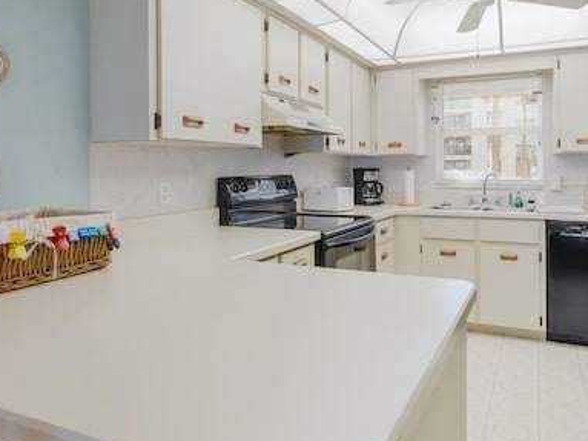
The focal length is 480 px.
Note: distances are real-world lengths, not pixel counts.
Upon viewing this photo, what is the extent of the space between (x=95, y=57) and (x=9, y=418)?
1663mm

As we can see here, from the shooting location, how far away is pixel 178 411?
63 cm

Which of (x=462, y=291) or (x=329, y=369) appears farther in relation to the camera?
(x=462, y=291)

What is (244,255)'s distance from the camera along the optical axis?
1840 millimetres

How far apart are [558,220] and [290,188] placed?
1.80 metres

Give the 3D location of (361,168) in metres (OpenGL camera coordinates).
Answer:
(0.62, 0.48, -4.36)

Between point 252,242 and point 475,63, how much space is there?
8.61 ft

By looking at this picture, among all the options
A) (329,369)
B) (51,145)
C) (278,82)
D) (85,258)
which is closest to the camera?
(329,369)

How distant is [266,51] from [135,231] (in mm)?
1177

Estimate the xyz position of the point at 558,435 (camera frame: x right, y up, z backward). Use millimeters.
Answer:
(1175, -951, -2122)

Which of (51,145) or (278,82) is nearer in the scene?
(51,145)

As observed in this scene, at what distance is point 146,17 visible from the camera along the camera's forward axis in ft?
6.03

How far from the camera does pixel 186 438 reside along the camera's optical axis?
0.56 metres

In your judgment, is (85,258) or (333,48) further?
(333,48)

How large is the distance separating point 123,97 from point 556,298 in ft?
9.65

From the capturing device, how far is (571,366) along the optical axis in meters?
2.85

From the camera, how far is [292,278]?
1.36 meters

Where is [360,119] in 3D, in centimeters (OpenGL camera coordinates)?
(53, 81, -380)

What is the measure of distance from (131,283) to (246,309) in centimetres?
44

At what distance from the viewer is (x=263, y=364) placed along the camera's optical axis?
77 cm

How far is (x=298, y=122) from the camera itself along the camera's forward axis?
2.58 meters

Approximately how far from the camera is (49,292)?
1268 mm

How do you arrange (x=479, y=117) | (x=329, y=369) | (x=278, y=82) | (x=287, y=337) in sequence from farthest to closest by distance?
(x=479, y=117), (x=278, y=82), (x=287, y=337), (x=329, y=369)
